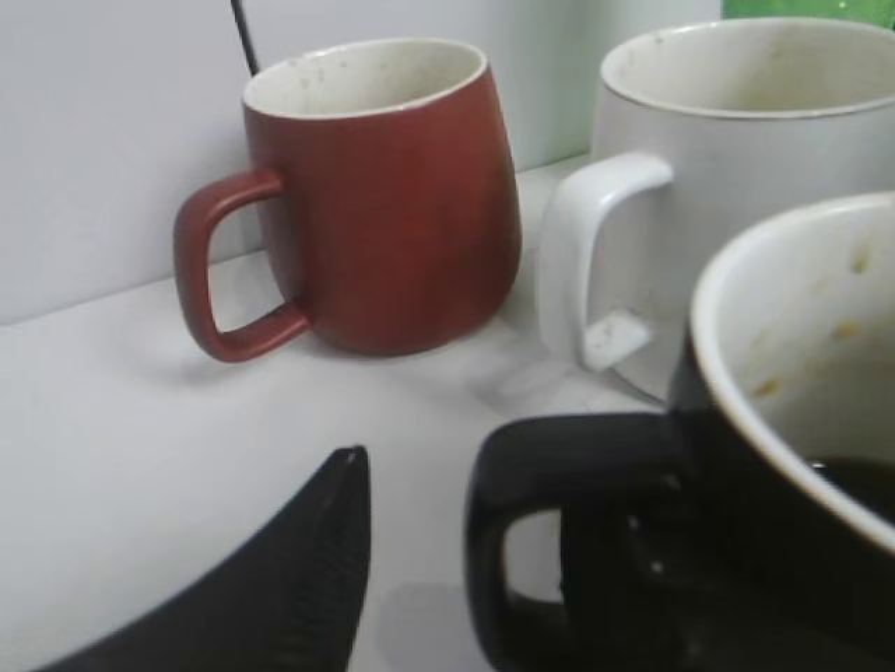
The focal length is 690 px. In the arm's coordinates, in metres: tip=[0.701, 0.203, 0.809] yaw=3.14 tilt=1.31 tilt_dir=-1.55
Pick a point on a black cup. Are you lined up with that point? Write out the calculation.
Black cup: at (709, 500)
Going straight down, the gripper lands at: (477, 646)
Gap right in the image ≈ 0.031 m
Gap up in the image ≈ -0.021 m (measured parallel to the ground, though from here the point appears above the landing spot)
Image right, in the arm's axes = (cos(yaw), sin(yaw)) = (cos(3.14), sin(3.14)) = (-1.000, 0.002)
Image up, in the arm's axes = (-sin(yaw), cos(yaw)) = (-0.002, -1.000)
Move = gap right × image right + gap up × image up = 0.031 × (-1.000, 0.002) + (-0.021) × (-0.002, -1.000) = (-0.031, 0.021) m
New position = tip + move = (0.701, 0.203) + (-0.031, 0.021) = (0.670, 0.224) m
Length of the move = √((-0.031)² + 0.021²) = 0.037 m
Lined up (within 0.02 m)? 0.037 ≥ 0.02, so no
